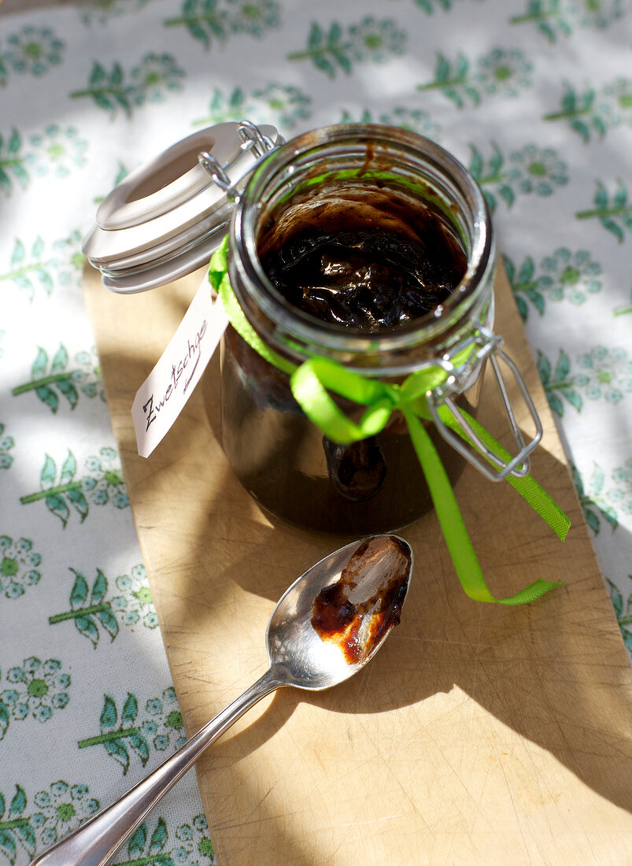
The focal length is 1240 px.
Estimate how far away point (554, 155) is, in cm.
53.1
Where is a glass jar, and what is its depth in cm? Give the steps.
Position in the image: (256, 387)
Endpoints: (200, 131), (452, 481)
Size in the image = sqrt((452 - 200)**2 + (481 - 131)**2) = 431 px
Physical size ~ 13.4 cm
Depth = focal length * physical size / size in the image = 1240 * 13.4 / 431 = 38.6 cm
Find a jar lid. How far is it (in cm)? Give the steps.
Position in the image: (175, 207)
Endpoints: (102, 276), (268, 126)
Size in the image = sqrt((268 - 102)**2 + (276 - 126)**2) = 224 px
Physical size ~ 7.1 cm
Depth = focal length * physical size / size in the image = 1240 * 7.1 / 224 = 39.3 cm
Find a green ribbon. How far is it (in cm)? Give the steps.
Position in the image: (378, 416)
Endpoints: (208, 268), (559, 582)
Size in the image = sqrt((559 - 208)**2 + (582 - 268)**2) = 471 px
Physical size ~ 13.6 cm
Depth = focal length * physical size / size in the image = 1240 * 13.6 / 471 = 35.8 cm
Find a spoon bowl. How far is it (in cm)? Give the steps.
Position in the image: (356, 603)
Endpoints: (283, 675), (403, 540)
Size in the image = sqrt((403 - 283)**2 + (675 - 540)**2) = 181 px
Physical size ~ 6.0 cm
Depth = focal length * physical size / size in the image = 1240 * 6.0 / 181 = 41.1 cm
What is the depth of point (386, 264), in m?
0.41
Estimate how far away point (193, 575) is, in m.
0.43
